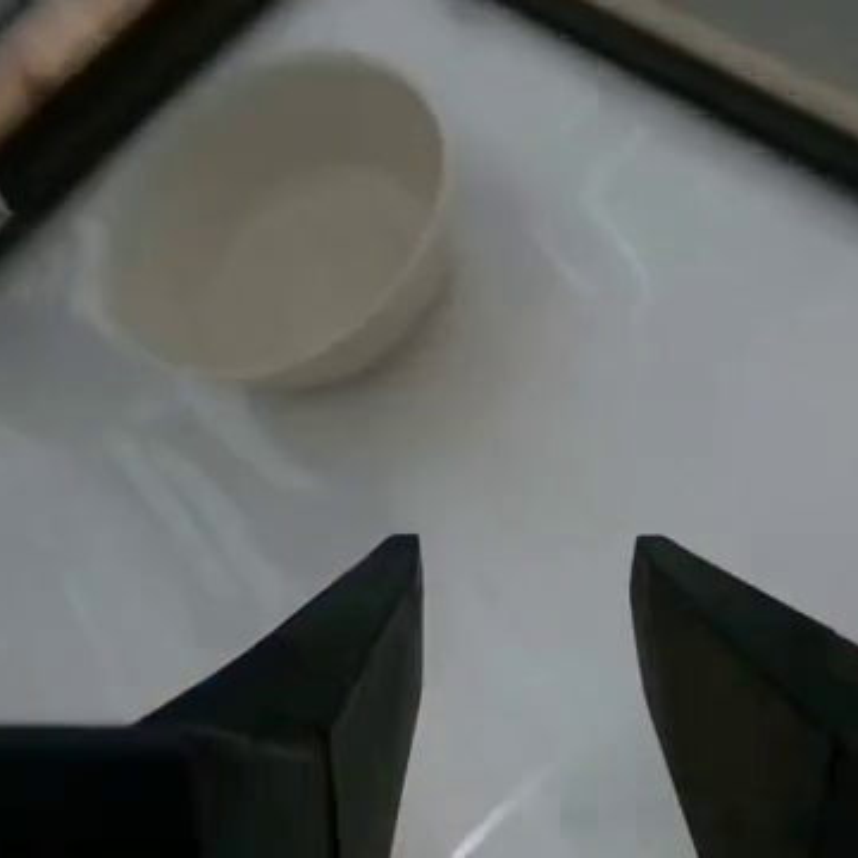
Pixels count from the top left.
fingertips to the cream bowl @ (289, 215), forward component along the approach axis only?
approximately 349 millimetres
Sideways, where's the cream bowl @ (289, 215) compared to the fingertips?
left by 100 millimetres
